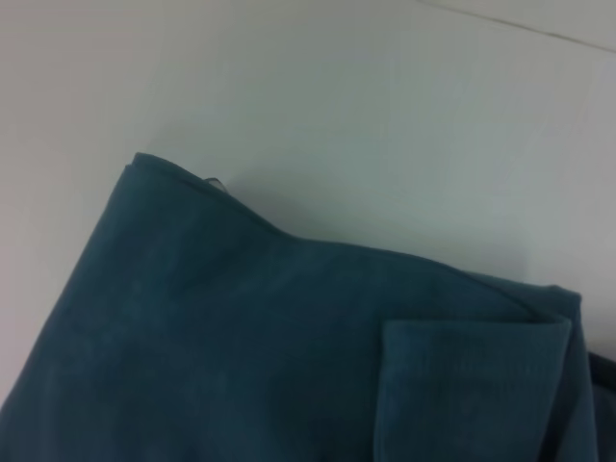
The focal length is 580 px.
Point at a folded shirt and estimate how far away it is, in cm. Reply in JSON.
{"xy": [241, 337], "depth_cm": 20.7}
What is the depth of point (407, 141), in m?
0.308
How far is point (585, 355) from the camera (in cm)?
20.1
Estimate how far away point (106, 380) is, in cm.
21.3
